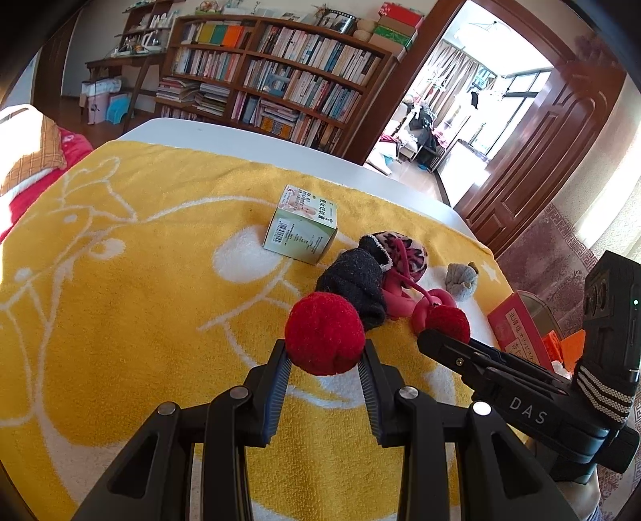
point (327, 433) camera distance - 13 cm
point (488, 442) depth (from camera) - 5 cm
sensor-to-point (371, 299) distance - 16 cm
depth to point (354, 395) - 15 cm
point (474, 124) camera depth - 303 cm
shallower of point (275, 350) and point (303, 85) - Point (275, 350)
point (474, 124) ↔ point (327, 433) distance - 481 cm
